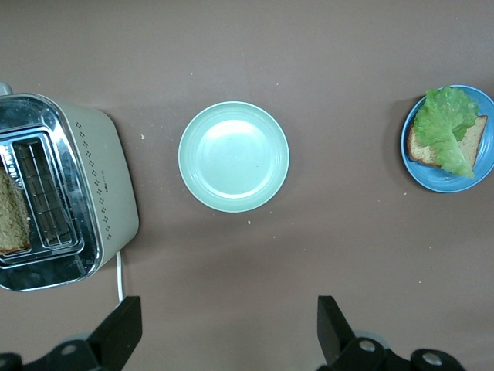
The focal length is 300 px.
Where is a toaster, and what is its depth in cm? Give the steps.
Location: (62, 152)
Endpoints: (69, 103), (69, 282)
Apparent size = 282 - 103 = 179 px
Actual size ≈ 24.0 cm
Depth = focal length · actual size / apparent size = 300 · 24.0 / 179 = 40.2 cm
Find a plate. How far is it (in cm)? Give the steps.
Location: (234, 156)
Endpoints: (178, 156), (289, 156)
Apparent size = 289 - 178 = 111 px
Actual size ≈ 19.9 cm
Depth = focal length · actual size / apparent size = 300 · 19.9 / 111 = 53.8 cm
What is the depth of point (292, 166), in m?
0.569
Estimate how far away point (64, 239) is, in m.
0.395
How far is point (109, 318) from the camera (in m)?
0.126
